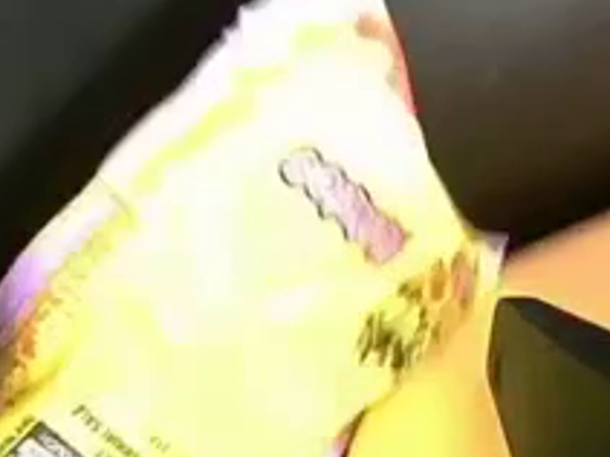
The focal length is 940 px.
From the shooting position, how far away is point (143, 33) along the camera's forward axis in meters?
0.114

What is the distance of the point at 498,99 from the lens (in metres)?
0.158

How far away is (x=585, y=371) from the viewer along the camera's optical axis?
0.091 meters

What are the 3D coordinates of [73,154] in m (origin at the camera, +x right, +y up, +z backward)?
(-0.030, 0.009, -0.116)

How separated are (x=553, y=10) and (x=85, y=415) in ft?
0.323

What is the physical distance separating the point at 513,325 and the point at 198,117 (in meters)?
0.041

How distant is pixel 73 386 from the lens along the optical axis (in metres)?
0.104

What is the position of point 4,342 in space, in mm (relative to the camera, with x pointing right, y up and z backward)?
(-33, -13, -100)

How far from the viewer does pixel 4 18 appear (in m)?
0.102

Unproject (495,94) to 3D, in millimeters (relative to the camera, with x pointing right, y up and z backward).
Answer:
(30, 22, -157)

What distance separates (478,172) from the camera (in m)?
0.161

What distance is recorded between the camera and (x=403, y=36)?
13.9 centimetres

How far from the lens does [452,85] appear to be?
0.150 metres

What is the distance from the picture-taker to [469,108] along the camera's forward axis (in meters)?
0.154
